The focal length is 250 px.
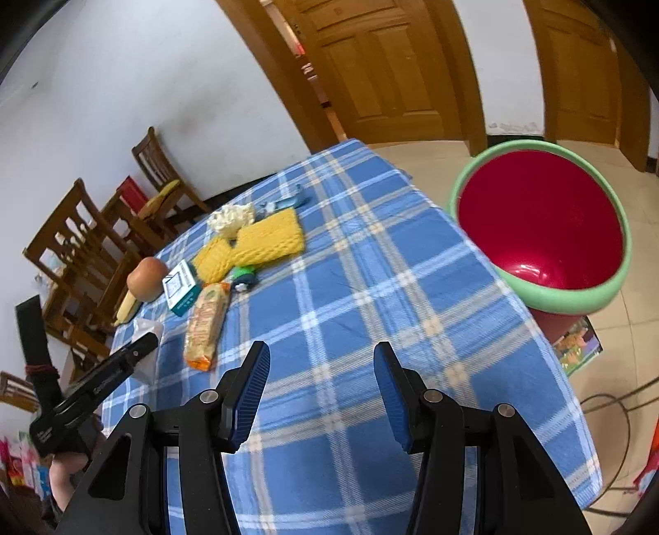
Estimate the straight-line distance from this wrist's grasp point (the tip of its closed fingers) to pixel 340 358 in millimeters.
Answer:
55

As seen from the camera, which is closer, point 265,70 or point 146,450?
point 146,450

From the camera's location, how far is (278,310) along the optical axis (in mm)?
231

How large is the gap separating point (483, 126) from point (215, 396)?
141.4 cm

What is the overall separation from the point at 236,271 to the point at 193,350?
9.6cm

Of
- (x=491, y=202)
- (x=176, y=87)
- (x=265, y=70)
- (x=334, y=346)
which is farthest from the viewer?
(x=176, y=87)

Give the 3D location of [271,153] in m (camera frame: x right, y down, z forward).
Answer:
(-0.325, -0.798, 1.421)

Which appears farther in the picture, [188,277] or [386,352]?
[188,277]

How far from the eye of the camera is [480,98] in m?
0.781

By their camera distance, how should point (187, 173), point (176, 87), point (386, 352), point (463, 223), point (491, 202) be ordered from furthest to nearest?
point (187, 173) → point (176, 87) → point (491, 202) → point (463, 223) → point (386, 352)

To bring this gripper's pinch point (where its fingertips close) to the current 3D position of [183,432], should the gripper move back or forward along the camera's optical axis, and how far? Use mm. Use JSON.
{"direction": "back", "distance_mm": 72}

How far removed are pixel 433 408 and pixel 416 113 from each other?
5.265ft

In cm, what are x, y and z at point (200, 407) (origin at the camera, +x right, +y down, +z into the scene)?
(-4.1, 4.1, 6.9)

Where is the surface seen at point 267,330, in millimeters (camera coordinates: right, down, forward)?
(-50, 44, 222)

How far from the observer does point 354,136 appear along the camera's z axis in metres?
1.523

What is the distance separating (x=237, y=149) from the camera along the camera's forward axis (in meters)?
1.426

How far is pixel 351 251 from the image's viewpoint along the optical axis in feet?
0.778

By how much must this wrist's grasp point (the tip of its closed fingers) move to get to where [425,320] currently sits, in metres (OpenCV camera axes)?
(0.070, -0.009, 0.039)

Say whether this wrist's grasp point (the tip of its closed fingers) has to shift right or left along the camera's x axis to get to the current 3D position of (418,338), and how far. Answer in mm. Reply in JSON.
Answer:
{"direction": "right", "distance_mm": 63}

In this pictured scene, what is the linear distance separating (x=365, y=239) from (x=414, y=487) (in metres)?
0.208

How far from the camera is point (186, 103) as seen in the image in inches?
44.91

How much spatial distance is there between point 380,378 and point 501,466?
64 mm

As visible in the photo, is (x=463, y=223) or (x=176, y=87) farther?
(x=176, y=87)

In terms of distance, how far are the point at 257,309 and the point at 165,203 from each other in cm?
168.2

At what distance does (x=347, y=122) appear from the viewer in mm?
1448

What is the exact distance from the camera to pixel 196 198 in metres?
1.702

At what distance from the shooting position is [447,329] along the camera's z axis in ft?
0.514
